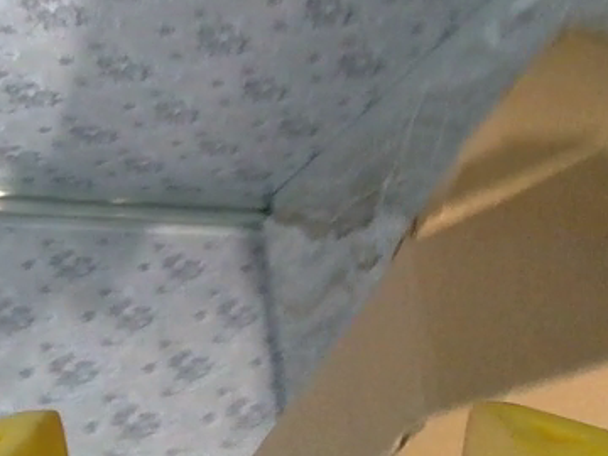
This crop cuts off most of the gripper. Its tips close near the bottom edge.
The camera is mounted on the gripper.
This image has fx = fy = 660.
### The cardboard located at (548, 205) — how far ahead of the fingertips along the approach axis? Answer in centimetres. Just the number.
4.6

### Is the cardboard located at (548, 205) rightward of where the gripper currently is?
yep

